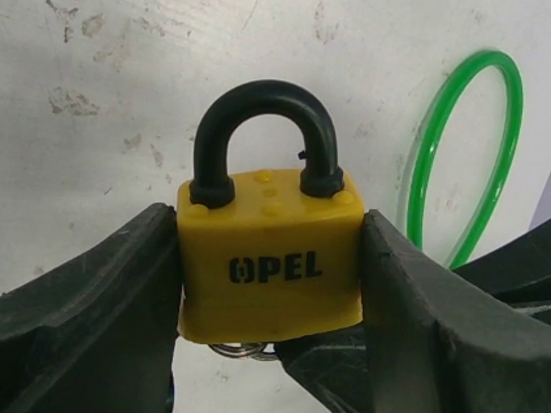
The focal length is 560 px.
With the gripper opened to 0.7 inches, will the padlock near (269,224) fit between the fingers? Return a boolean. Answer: False
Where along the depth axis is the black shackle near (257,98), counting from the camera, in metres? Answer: 0.125 metres
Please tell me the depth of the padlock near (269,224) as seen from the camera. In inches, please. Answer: 5.0 inches
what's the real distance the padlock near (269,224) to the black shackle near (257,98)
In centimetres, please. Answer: 2.8 centimetres
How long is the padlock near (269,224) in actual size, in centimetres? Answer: 6.3 centimetres
